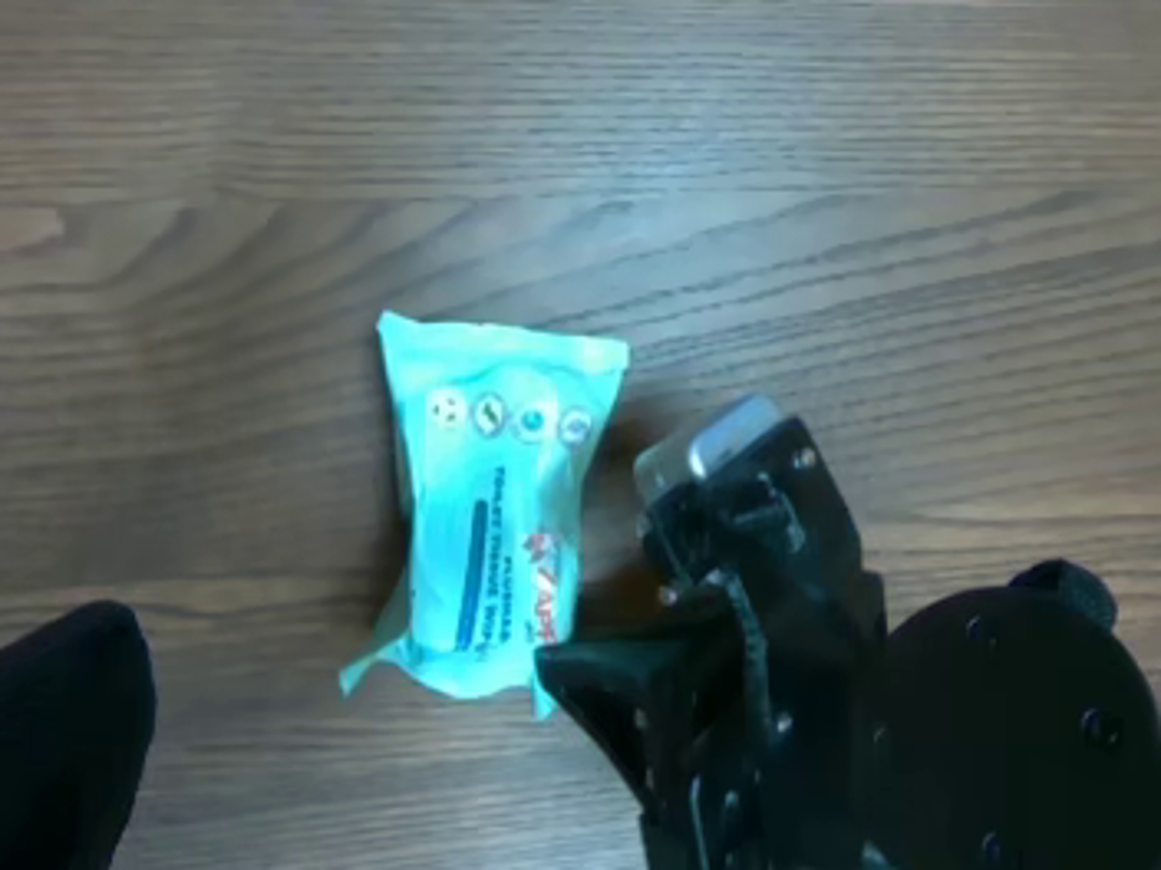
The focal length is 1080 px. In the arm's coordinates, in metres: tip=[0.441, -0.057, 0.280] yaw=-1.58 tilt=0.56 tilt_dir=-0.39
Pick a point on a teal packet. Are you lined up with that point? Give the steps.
Teal packet: pixel (502, 393)
Where the gripper would land: (508, 433)
Gap right in the image ≈ -0.001 m
Gap up in the image ≈ 0.013 m
Image right, in the arm's axes = (cos(yaw), sin(yaw)) = (cos(-1.58), sin(-1.58)) = (-0.009, -1.000)
Image up, in the arm's axes = (-sin(yaw), cos(yaw)) = (1.000, -0.009)
Move = gap right × image right + gap up × image up = -0.001 × (-0.009, -1.000) + 0.013 × (1.000, -0.009) = (0.013, 0.001) m
Target = tip + move = (0.441, -0.057) + (0.013, 0.001) = (0.454, -0.056) m
Length of the move = √(0.013² + 0.001²) = 0.013 m
Lined up (within 0.02 m)? 0.013 < 0.02, so yes
